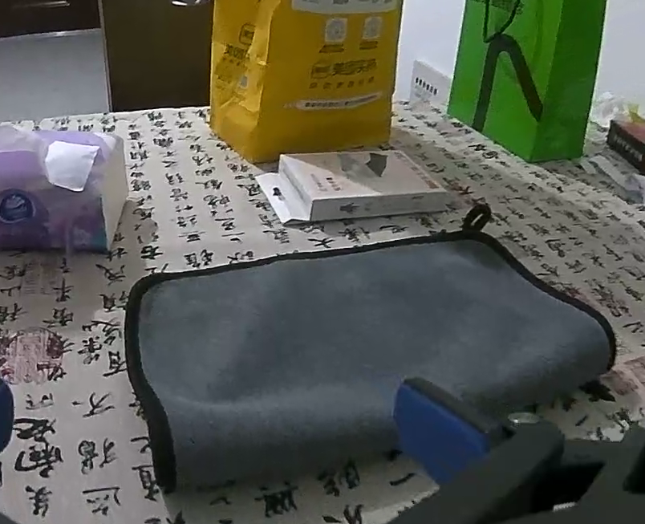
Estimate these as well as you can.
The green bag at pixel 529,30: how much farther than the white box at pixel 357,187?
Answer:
4.5 inches
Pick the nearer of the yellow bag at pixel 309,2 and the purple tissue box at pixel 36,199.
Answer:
the purple tissue box
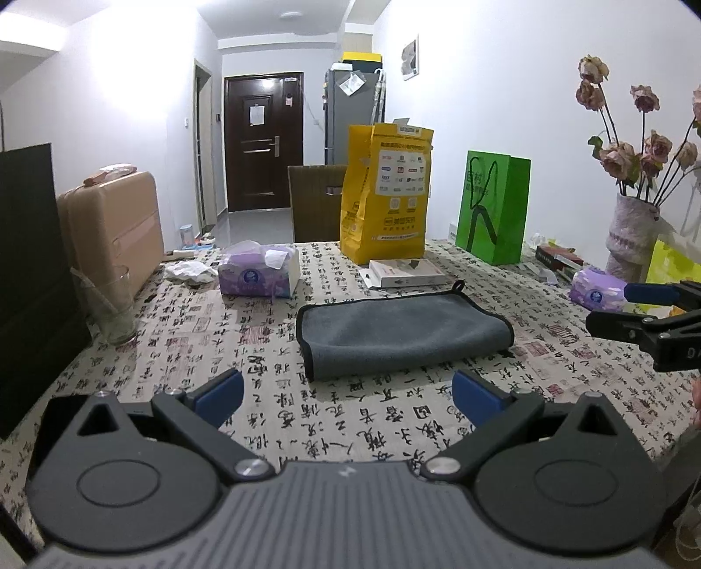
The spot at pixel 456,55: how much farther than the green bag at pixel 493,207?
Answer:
27.0 inches
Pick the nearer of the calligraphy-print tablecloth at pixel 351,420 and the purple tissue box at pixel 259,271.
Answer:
the calligraphy-print tablecloth
